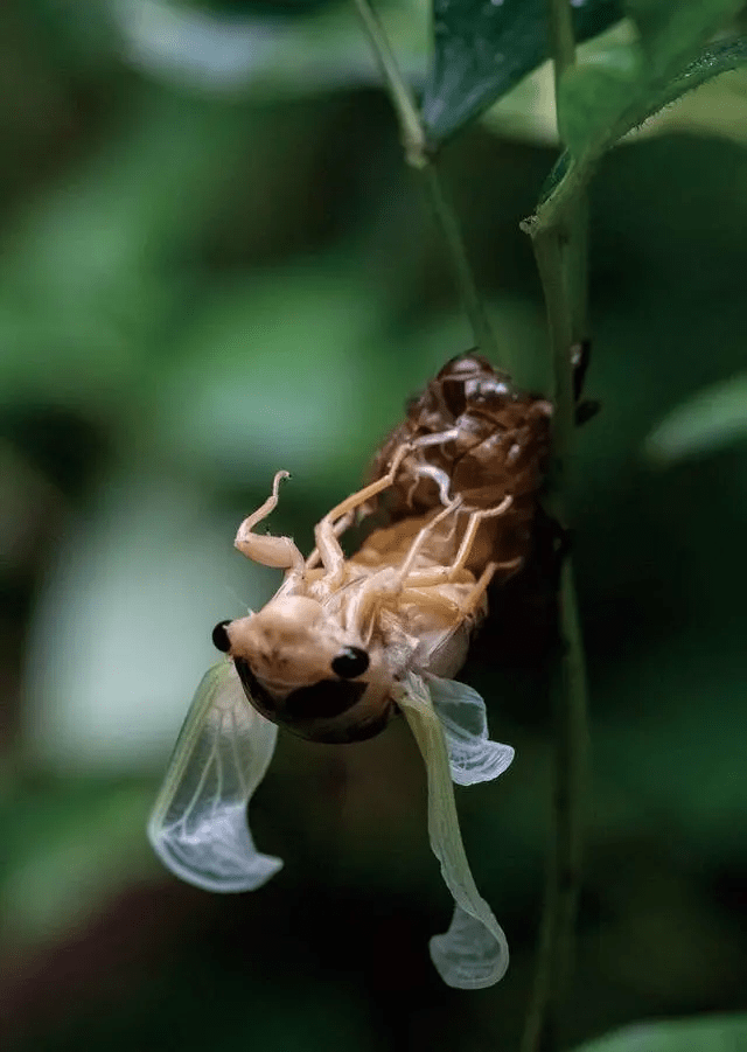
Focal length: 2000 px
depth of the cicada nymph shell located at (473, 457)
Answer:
18.3 cm
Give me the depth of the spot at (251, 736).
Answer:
18.8 cm
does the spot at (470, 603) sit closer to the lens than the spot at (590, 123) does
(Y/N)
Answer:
N
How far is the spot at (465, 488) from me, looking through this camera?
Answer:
18.5 cm
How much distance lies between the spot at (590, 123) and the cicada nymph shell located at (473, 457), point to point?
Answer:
4.3 cm
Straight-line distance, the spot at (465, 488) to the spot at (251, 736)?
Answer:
3.1 cm
